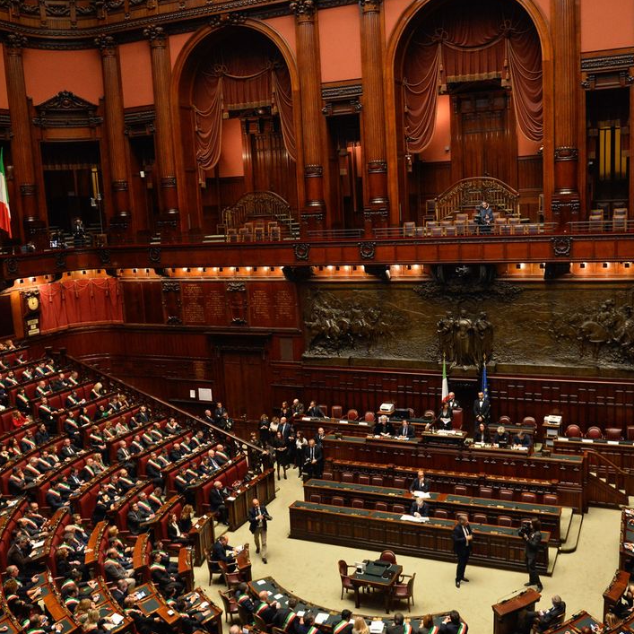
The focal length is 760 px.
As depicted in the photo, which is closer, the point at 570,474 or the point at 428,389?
the point at 570,474

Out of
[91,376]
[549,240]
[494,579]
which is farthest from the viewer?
[91,376]

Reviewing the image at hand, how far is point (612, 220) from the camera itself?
50.5 ft

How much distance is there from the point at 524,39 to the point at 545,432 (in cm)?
900

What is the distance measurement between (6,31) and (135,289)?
23.9ft

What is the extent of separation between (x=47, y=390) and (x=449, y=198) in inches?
407

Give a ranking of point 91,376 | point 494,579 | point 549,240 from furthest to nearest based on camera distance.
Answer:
point 91,376
point 549,240
point 494,579

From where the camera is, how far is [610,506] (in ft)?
46.7

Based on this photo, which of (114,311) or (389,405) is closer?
(389,405)

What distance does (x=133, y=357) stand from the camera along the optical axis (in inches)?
825

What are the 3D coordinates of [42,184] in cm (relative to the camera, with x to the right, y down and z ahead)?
(-747, -361, 2070)

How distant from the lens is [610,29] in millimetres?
15909

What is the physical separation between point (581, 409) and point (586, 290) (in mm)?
2548

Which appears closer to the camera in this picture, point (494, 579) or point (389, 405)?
point (494, 579)

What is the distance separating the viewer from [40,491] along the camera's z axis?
13.0 meters

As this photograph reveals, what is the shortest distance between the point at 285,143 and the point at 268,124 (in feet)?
7.00

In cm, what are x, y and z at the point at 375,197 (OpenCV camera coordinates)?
(141, -288, 1824)

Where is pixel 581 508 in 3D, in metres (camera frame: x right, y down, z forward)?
(4.87, 3.53, 13.84)

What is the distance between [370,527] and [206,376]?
8.10 metres

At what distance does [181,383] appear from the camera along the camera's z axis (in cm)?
2039

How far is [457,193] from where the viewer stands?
18.0 meters

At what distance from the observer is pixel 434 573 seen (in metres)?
12.4

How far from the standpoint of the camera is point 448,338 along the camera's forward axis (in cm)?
1714
